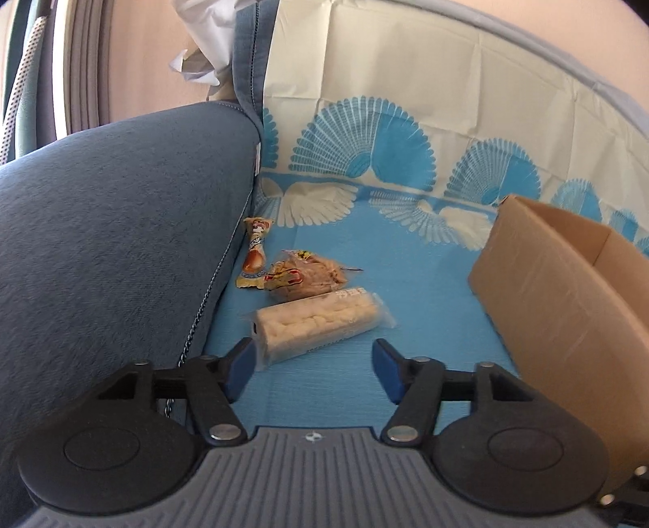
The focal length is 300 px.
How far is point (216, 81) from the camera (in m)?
0.474
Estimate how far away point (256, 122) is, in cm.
44.3
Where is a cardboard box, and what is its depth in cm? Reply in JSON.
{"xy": [568, 293], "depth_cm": 18.9}
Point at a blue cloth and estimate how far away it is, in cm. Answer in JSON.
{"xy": [406, 284], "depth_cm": 34.1}
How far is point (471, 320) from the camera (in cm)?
30.0
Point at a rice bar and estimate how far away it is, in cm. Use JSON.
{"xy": [321, 321], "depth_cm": 24.3}
